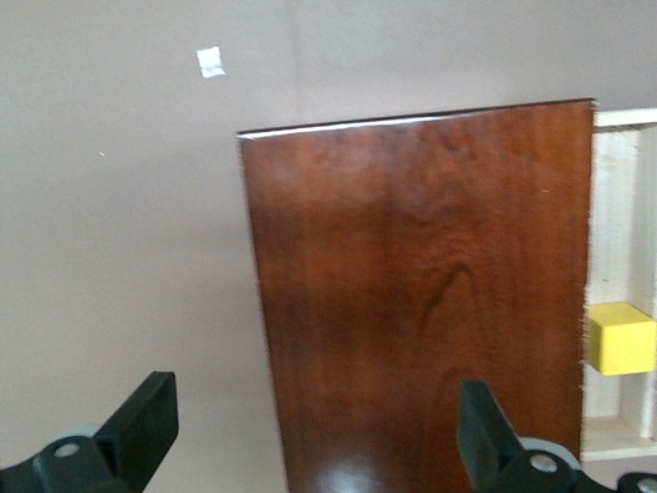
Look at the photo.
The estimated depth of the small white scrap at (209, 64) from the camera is 52 cm.
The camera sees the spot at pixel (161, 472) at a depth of 66 cm.
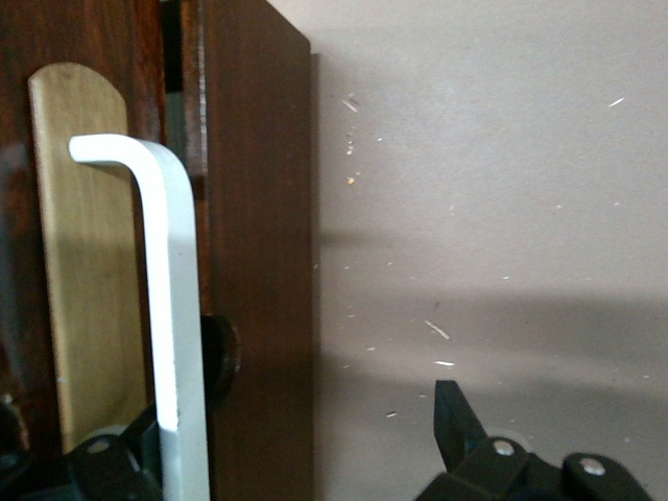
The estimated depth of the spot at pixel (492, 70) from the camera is 21 cm.
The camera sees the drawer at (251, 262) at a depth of 18 cm.
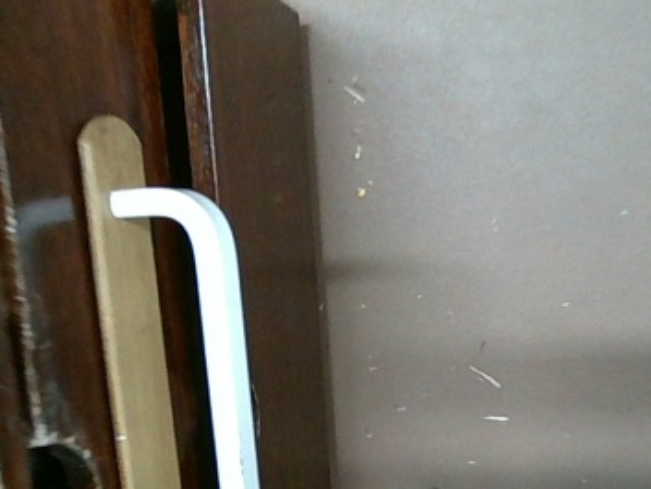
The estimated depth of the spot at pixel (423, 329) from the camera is 33 cm.
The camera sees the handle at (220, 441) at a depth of 20 cm.
